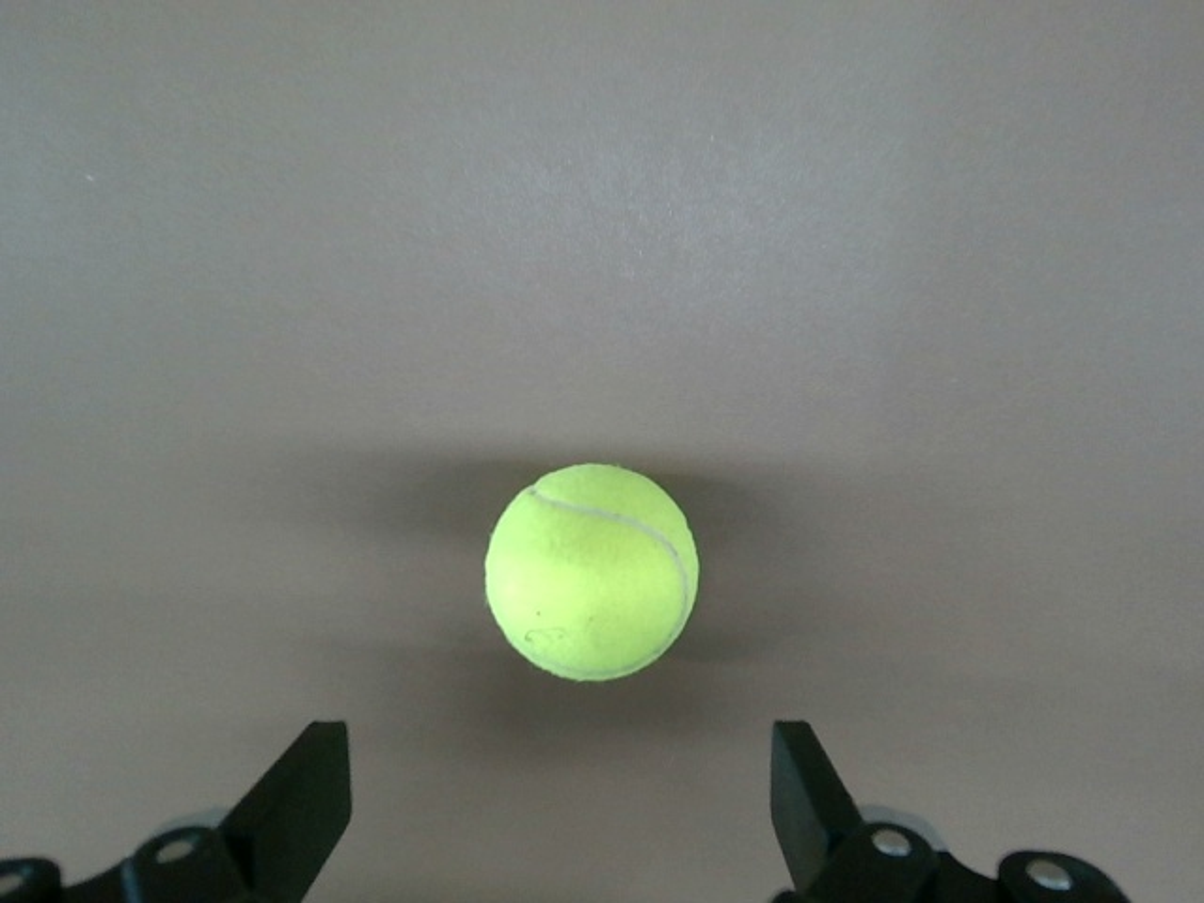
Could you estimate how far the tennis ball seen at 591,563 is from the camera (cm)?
20.7
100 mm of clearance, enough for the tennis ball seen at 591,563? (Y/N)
Y.
